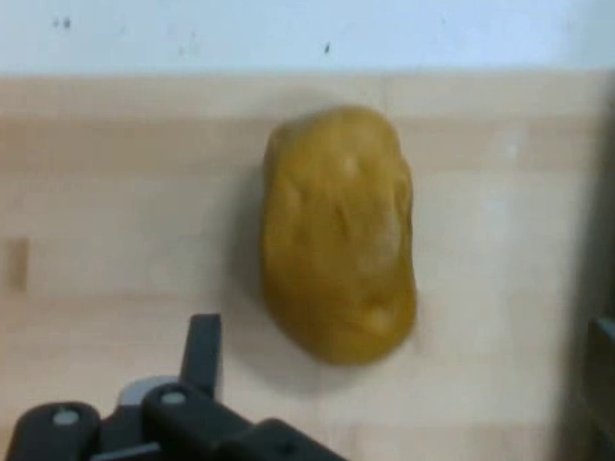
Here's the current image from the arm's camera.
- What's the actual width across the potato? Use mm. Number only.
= 51
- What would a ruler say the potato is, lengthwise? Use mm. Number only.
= 91
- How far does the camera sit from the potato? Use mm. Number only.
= 272
